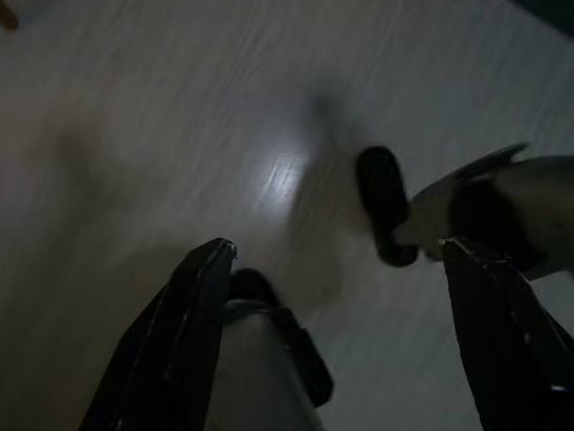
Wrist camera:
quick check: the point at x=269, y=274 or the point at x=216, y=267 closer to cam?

the point at x=216, y=267

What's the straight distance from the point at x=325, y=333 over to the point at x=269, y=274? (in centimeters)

around 12.3 cm

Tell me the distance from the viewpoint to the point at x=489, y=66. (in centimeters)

around 62.9 cm

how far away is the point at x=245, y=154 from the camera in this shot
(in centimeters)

around 59.6 cm

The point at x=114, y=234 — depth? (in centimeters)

around 58.1 cm

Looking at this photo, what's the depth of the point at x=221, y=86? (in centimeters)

around 58.4 cm

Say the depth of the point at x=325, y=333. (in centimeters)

around 63.2 cm

